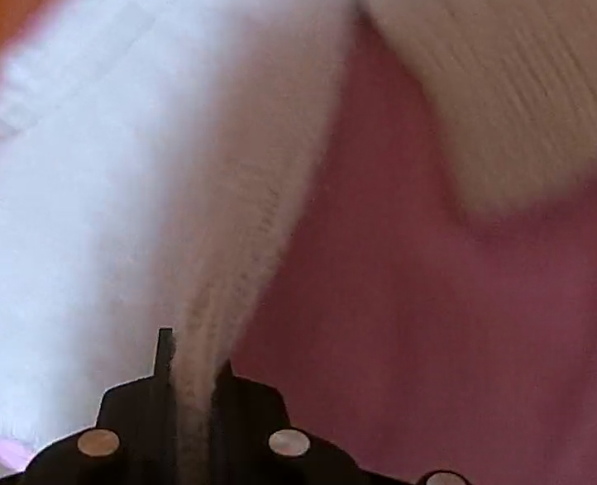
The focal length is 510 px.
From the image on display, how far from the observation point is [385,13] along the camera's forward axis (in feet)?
0.58

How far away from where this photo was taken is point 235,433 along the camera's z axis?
3.58 inches

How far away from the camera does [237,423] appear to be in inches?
3.70

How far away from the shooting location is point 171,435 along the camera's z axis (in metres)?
0.09

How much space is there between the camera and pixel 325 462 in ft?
0.27

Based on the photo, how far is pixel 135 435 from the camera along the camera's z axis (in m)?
0.09

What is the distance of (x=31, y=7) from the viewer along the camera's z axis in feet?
2.31

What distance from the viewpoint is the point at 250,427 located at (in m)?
0.09

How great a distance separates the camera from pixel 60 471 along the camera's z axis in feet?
0.23
